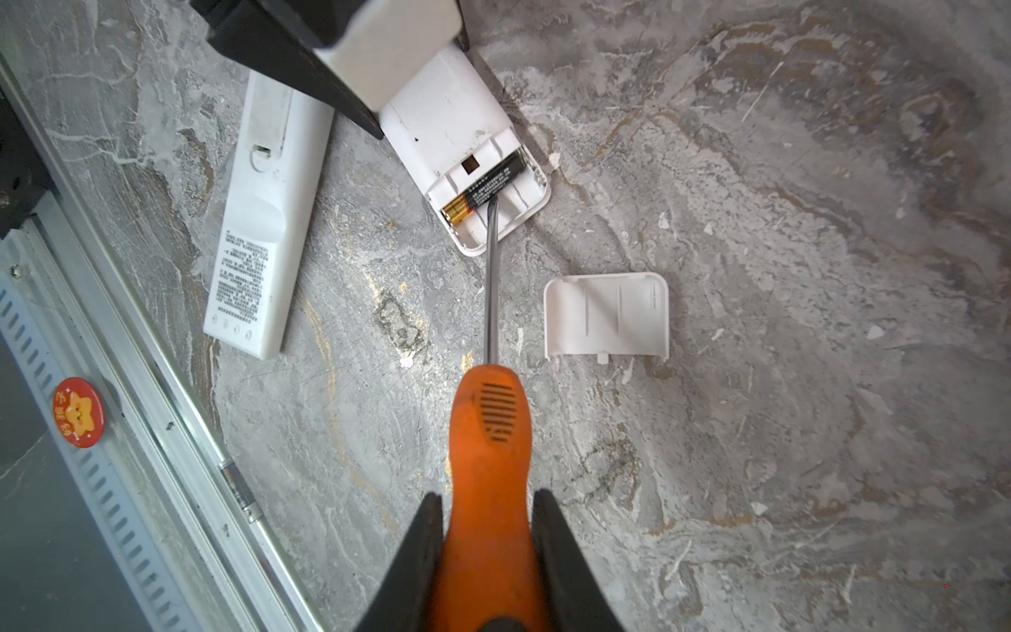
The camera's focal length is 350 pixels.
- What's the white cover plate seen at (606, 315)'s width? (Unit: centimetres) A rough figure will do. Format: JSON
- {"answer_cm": 4}
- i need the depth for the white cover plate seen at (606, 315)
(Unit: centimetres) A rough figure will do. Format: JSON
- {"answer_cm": 17}
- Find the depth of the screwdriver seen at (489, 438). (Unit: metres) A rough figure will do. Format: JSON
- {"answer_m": 0.09}
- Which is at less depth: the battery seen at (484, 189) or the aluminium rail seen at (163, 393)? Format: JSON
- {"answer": "battery"}
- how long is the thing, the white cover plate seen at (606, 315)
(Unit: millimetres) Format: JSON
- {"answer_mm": 58}
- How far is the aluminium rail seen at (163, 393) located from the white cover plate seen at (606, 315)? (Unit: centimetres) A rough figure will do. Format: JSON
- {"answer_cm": 30}
